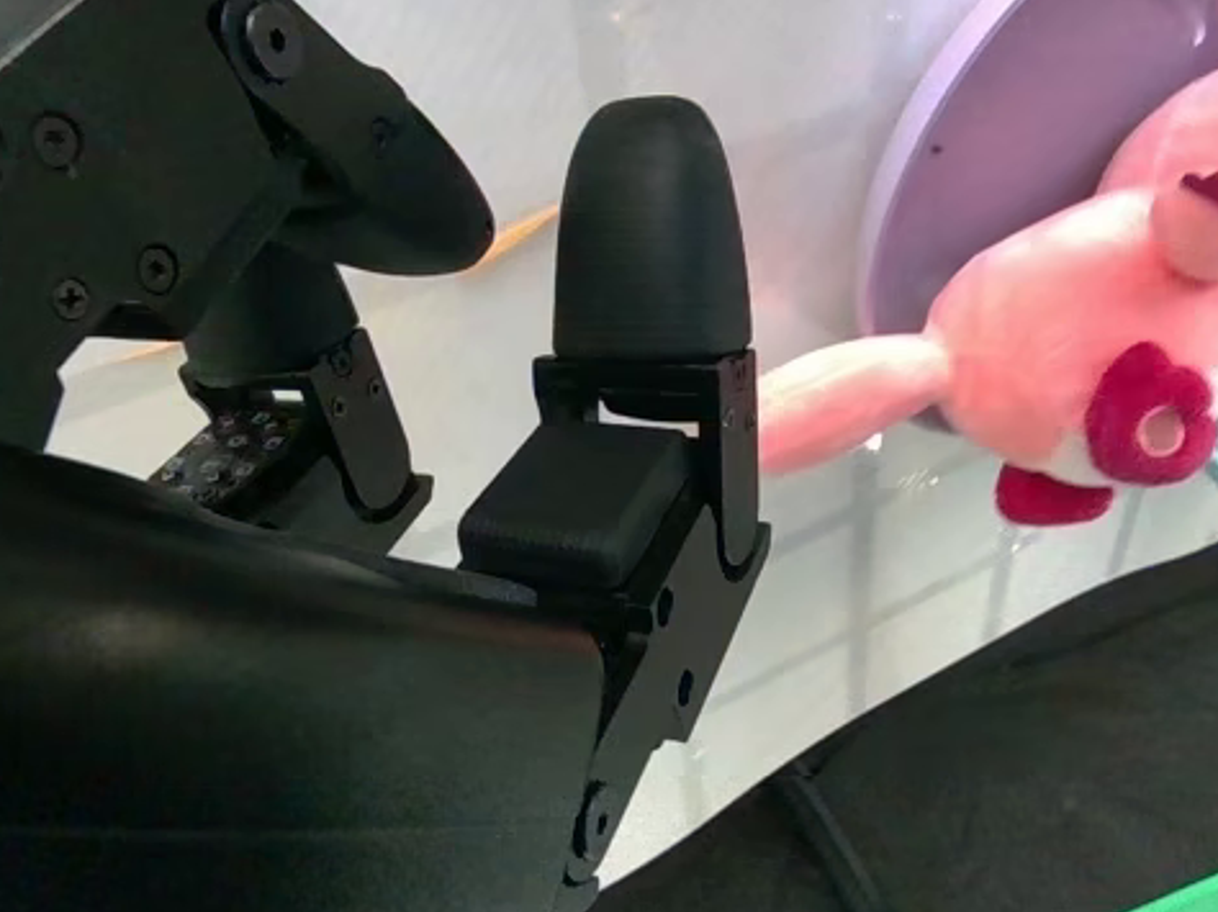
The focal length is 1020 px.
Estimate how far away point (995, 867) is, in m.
0.75
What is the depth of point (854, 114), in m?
0.29
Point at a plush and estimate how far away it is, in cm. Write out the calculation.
Position in the image: (1049, 368)
Edge pixels: (1070, 210), (1197, 468)
Size in the image = sqrt((1197 - 1070)**2 + (468 - 210)**2) = 288 px
Real size ~ 8.0 cm
Depth = focal length * real size / size in the image = 1020 * 8.0 / 288 = 28.3 cm
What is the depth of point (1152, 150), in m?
0.30
